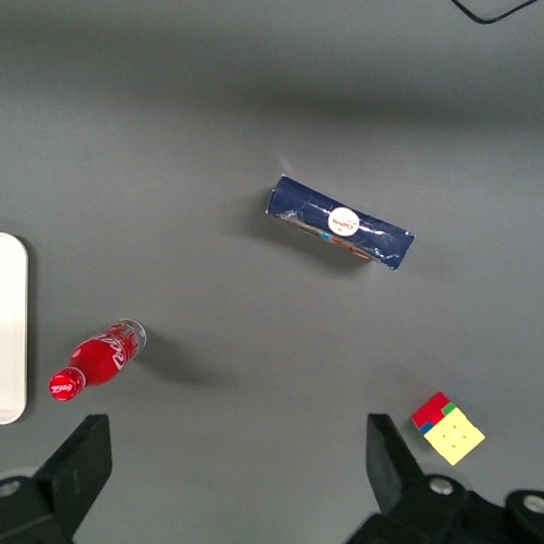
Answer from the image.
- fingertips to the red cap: 12.7 inches
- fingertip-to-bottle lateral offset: Left: 6.6 inches
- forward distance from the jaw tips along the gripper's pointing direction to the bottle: 12.4 inches
